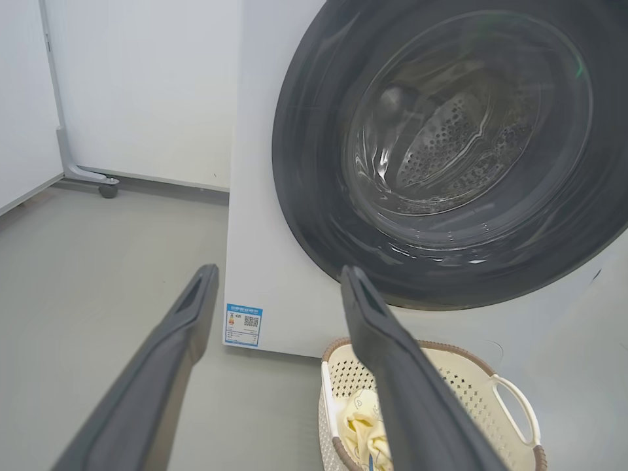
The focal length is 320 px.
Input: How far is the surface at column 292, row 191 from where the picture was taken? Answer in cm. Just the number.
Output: 41.3
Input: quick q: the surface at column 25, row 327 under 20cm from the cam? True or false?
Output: false
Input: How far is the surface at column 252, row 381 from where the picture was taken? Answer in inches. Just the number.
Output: 23.1
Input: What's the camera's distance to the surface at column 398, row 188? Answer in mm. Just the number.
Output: 517
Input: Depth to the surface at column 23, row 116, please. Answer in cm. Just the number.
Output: 71.4
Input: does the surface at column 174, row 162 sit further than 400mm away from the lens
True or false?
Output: true
